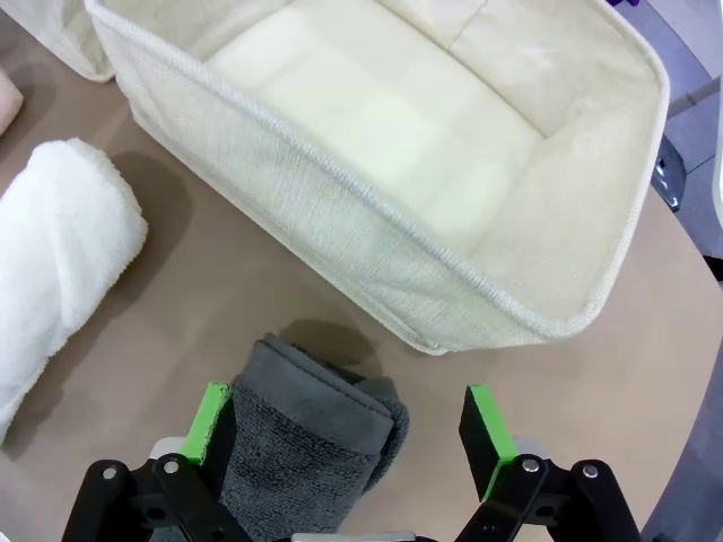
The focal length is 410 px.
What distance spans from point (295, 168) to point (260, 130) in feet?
0.065

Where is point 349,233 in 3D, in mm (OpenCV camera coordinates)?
(-5, -19, 171)

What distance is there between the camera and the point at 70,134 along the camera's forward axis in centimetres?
22.9

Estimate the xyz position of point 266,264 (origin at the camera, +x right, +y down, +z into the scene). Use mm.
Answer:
(-60, -9, 249)

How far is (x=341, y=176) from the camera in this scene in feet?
0.444

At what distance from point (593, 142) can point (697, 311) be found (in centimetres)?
26.3

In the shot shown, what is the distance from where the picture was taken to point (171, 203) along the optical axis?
241 millimetres

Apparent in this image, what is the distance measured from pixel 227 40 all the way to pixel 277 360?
0.779 feet

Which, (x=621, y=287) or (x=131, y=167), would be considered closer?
(x=131, y=167)

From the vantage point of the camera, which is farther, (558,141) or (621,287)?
(621,287)

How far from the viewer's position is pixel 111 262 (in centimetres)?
19.0

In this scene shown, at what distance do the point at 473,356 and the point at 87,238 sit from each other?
0.245 m

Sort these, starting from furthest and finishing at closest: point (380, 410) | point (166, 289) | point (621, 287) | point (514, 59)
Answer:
1. point (621, 287)
2. point (514, 59)
3. point (166, 289)
4. point (380, 410)

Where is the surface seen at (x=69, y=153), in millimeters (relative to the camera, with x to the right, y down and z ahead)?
(-151, -65, 165)

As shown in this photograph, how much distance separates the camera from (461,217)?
27.8cm

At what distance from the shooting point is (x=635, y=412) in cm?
29.7

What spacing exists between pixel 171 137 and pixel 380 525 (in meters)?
0.281

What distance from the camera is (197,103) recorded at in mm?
149

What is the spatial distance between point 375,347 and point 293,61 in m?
0.211

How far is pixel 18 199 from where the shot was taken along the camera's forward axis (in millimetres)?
155

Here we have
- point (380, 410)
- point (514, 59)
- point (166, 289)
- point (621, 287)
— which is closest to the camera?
point (380, 410)

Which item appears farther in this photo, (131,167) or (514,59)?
(514,59)

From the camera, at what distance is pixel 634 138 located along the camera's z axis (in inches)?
7.44
